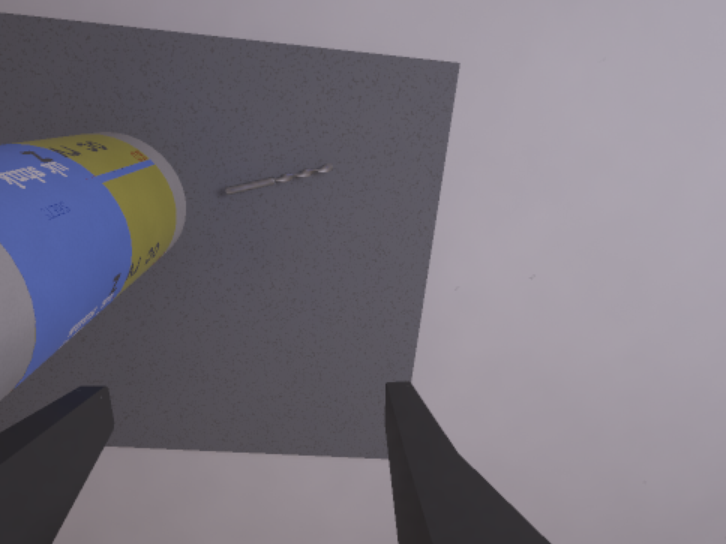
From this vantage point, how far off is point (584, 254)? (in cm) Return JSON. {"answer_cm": 24.9}
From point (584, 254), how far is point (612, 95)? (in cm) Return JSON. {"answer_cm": 7.8}
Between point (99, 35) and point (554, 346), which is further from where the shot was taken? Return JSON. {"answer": "point (554, 346)"}
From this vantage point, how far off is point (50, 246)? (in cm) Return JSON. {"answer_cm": 12.1}
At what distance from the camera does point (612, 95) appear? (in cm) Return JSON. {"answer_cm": 22.2}
